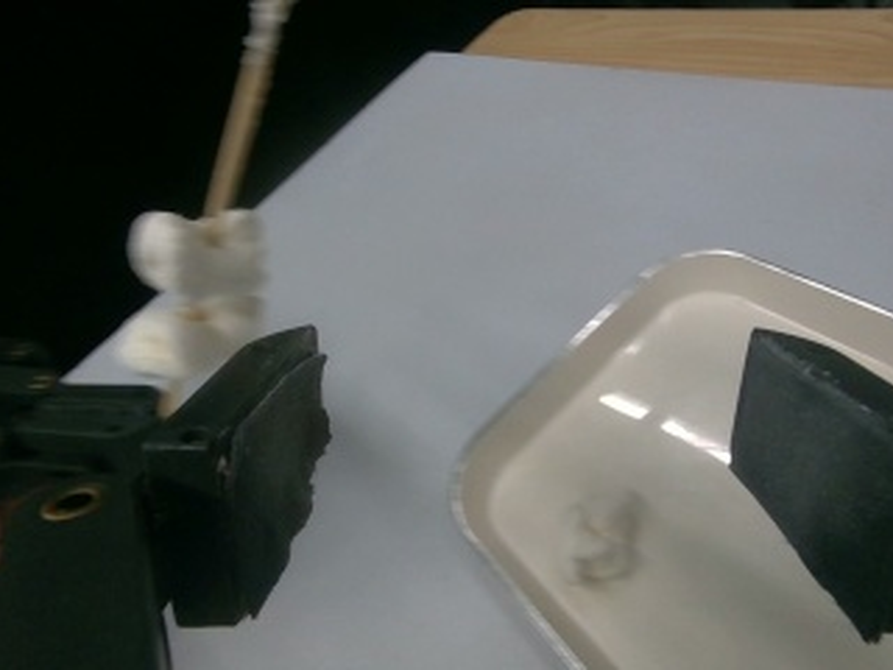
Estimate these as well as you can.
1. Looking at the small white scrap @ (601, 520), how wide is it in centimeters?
About 2.3 cm
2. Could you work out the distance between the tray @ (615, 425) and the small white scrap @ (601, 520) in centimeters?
About 3.9 cm
